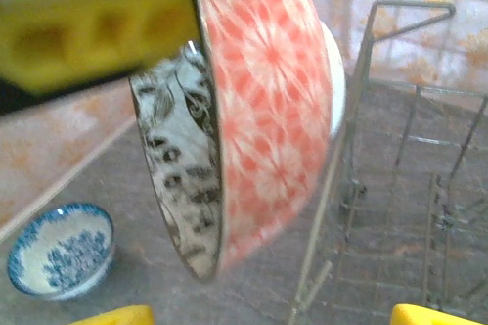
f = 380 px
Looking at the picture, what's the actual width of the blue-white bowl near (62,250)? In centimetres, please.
approximately 11 cm

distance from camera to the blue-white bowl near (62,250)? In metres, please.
approximately 0.46 m

